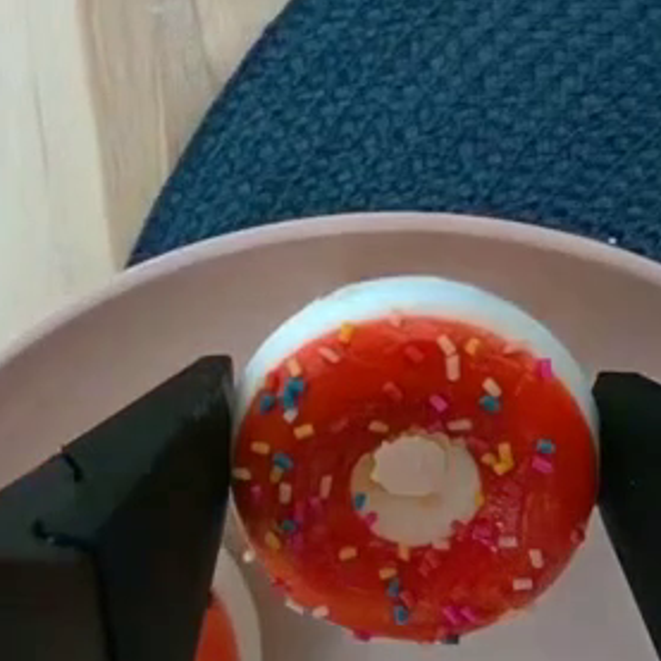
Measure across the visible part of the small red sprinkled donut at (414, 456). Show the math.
Physical size ≈ 4.0 cm
Opposite edges: (232, 459), (595, 459)
Size in the image = 595 - 232 = 363 px
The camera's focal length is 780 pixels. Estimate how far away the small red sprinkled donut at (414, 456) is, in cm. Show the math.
Distance from the camera = focal length × physical size / size in the image = 780 × 4.0 / 363 = 8.6 cm
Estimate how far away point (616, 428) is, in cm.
9.3
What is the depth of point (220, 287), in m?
0.11
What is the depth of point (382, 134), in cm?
14.4
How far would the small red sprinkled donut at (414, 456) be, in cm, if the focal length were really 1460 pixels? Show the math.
Distance from the camera = focal length × physical size / size in the image = 1460 × 4.0 / 363 = 16.1 cm
